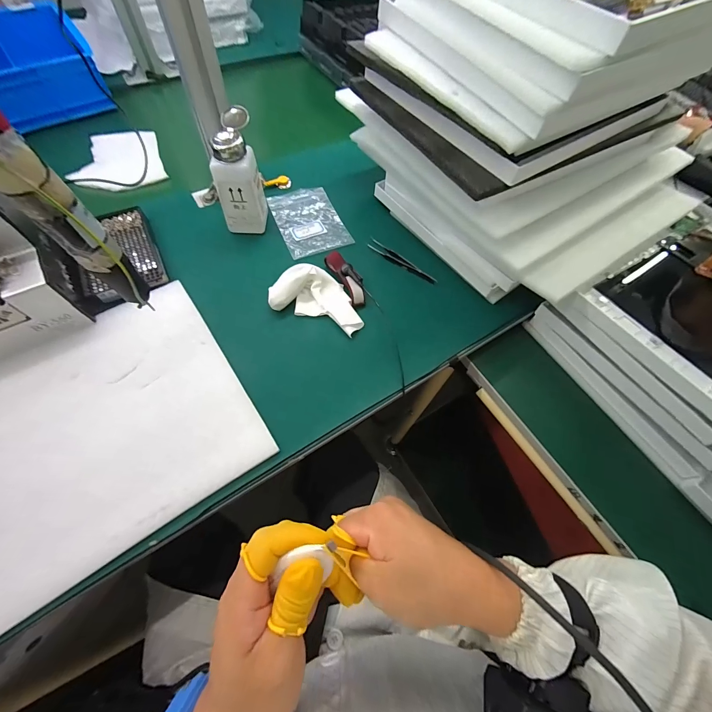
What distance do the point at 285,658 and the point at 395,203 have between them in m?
0.528

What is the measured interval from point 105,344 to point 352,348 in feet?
0.941

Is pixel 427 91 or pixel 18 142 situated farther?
pixel 427 91

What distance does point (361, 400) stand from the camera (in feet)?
1.227

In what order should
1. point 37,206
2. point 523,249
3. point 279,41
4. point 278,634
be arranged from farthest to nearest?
point 279,41 → point 523,249 → point 37,206 → point 278,634

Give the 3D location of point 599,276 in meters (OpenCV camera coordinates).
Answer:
(0.307, -0.100, 0.403)

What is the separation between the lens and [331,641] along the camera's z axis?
0.380m

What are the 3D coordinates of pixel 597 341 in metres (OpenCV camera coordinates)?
(0.296, -0.018, 0.392)

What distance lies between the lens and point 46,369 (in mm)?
355

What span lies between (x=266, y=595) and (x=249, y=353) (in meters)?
0.256

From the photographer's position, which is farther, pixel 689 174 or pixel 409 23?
pixel 689 174

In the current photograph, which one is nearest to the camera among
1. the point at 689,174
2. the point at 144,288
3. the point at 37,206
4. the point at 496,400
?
the point at 37,206

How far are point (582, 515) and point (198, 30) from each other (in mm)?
691

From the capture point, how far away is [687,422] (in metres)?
0.341

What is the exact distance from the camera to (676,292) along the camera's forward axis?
2.715 ft

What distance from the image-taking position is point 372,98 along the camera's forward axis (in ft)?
1.257

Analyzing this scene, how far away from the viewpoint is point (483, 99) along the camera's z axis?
0.300m

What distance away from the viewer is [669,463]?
1.228 ft

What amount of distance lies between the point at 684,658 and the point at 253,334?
441 mm

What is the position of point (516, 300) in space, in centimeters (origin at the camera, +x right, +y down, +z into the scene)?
(22.3, -7.7, 44.4)

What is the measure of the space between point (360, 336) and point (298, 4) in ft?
2.823

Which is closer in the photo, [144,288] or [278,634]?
[278,634]

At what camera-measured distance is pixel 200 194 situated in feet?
1.641
